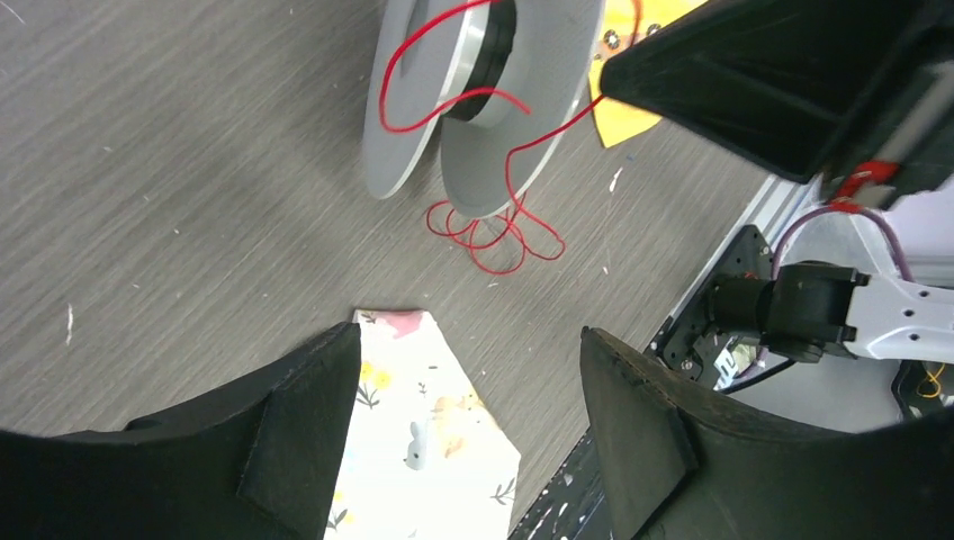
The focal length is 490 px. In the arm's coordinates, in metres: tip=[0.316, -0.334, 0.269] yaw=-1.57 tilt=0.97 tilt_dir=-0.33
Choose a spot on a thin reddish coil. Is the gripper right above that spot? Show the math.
Thin reddish coil: pixel (461, 236)
Where the gripper would land: (337, 304)
Gap right in the picture ≈ 0.102 m
Gap up in the picture ≈ 0.056 m
Picture right, in the arm's axes = (cos(yaw), sin(yaw)) = (cos(-1.57), sin(-1.57)) = (0.001, -1.000)
Picture up, in the arm's axes = (-sin(yaw), cos(yaw)) = (1.000, 0.001)
Move = gap right × picture right + gap up × picture up = 0.102 × (0.001, -1.000) + 0.056 × (1.000, 0.001) = (0.056, -0.102) m
Goal = tip + move = (0.316, -0.334) + (0.056, -0.102) = (0.372, -0.436) m
Distance to move = √(0.056² + (-0.102)²) = 0.116 m
Lined up (within 0.02 m)? 0.116 ≥ 0.02, so no
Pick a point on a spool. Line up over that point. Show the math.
Spool: pixel (514, 47)
Where the gripper would land: (337, 304)
Gap right in the picture ≈ 0.072 m
Gap up in the picture ≈ 0.147 m
Picture right, in the arm's axes = (cos(yaw), sin(yaw)) = (cos(-1.57), sin(-1.57)) = (0.001, -1.000)
Picture up, in the arm's axes = (-sin(yaw), cos(yaw)) = (1.000, 0.001)
Move = gap right × picture right + gap up × picture up = 0.072 × (0.001, -1.000) + 0.147 × (1.000, 0.001) = (0.147, -0.072) m
Goal = tip + move = (0.316, -0.334) + (0.147, -0.072) = (0.463, -0.406) m
Distance to move = √(0.147² + (-0.072)²) = 0.164 m
Lined up before moving (within 0.02 m)? 0.164 ≥ 0.02, so no
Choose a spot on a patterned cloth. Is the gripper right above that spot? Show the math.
Patterned cloth: pixel (425, 488)
Where the gripper would land: (337, 304)
Gap right in the picture ≈ 0.063 m
Gap up in the picture ≈ -0.143 m
Picture right, in the arm's axes = (cos(yaw), sin(yaw)) = (cos(-1.57), sin(-1.57)) = (0.001, -1.000)
Picture up, in the arm's axes = (-sin(yaw), cos(yaw)) = (1.000, 0.001)
Move = gap right × picture right + gap up × picture up = 0.063 × (0.001, -1.000) + (-0.143) × (1.000, 0.001) = (-0.143, -0.063) m
Goal = tip + move = (0.316, -0.334) + (-0.143, -0.063) = (0.173, -0.397) m
Distance to move = √((-0.143)² + (-0.063)²) = 0.156 m
Lined up (within 0.02 m)? 0.156 ≥ 0.02, so no
